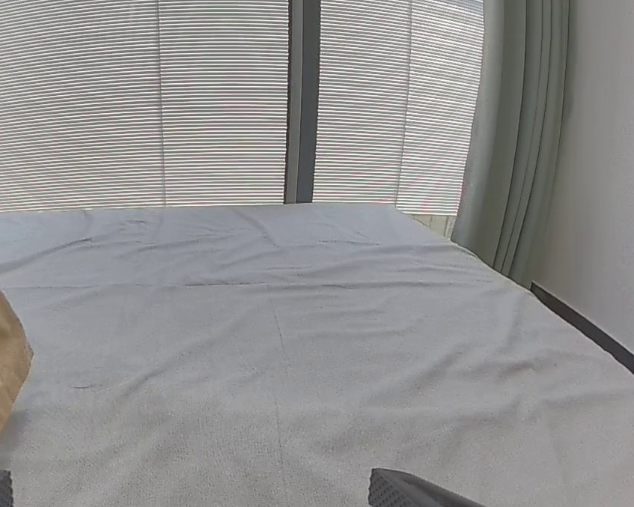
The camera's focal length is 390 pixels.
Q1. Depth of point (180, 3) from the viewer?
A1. 1.23 m

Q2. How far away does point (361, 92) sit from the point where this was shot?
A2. 1.45 m

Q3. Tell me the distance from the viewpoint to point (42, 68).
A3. 1.12 m

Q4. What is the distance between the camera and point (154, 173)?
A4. 1.38 m

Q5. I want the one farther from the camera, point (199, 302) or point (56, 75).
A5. Point (56, 75)

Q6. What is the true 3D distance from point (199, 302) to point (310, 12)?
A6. 1.12 m

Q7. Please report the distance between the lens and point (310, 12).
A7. 1.27 m

